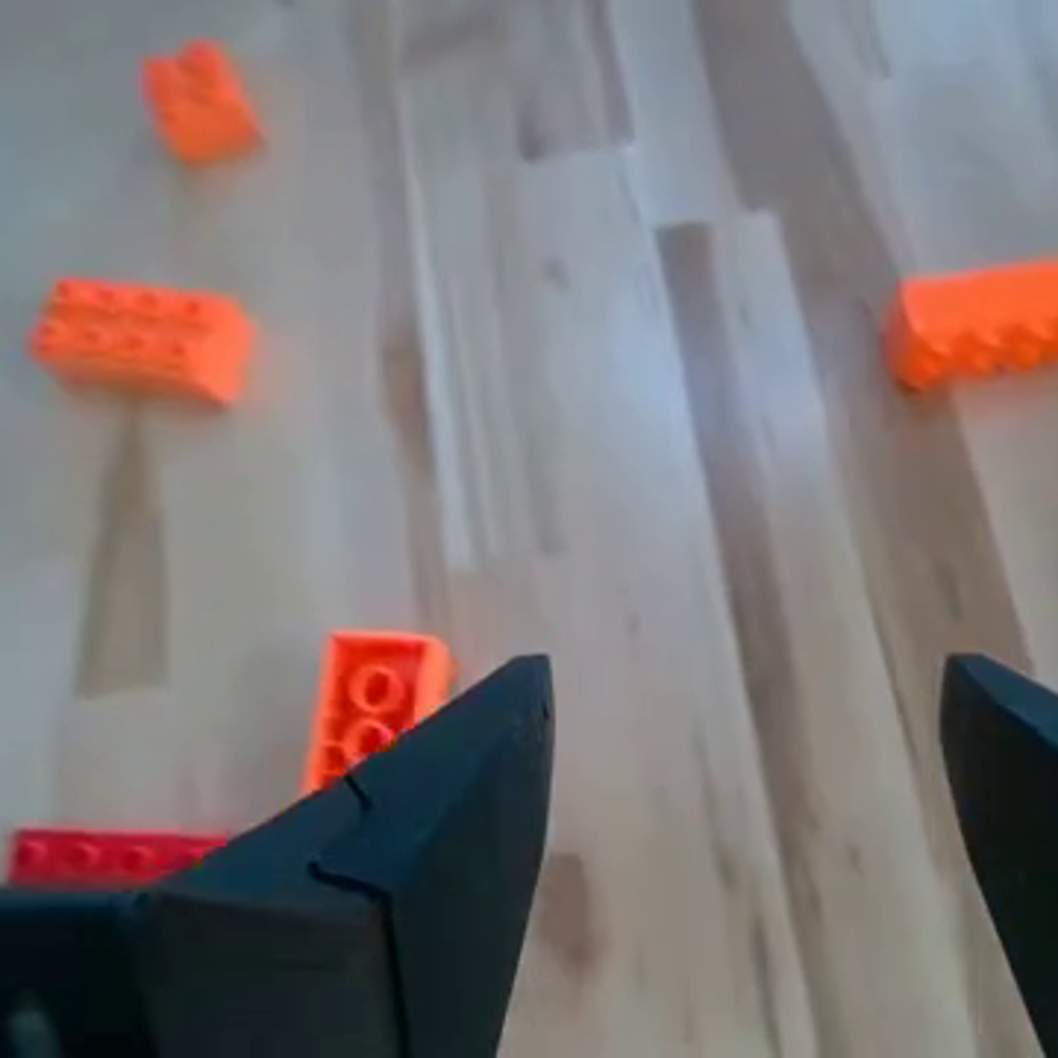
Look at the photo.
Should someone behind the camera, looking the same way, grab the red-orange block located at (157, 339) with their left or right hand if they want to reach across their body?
Right
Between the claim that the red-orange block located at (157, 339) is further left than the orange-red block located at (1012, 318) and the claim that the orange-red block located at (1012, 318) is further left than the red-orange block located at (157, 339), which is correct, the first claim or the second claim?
The first claim
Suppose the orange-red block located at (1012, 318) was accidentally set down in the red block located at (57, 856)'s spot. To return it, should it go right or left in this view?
Right
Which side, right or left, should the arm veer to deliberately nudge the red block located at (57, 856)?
Left
